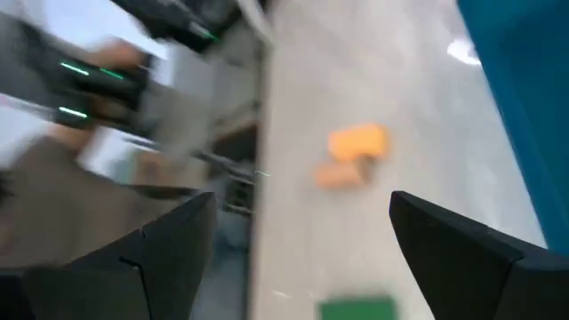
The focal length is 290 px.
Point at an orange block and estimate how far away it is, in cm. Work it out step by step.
Location: (360, 141)
Endpoints: (356, 127), (359, 157)
Size in the image = √((359 - 356)² + (157 - 127)²) = 30 px
Physical size ≈ 3.4 cm
Distance = focal length × physical size / size in the image = 290 × 3.4 / 30 = 32.9 cm
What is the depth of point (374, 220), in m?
0.286
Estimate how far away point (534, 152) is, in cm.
20.5
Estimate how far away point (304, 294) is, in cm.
32.2
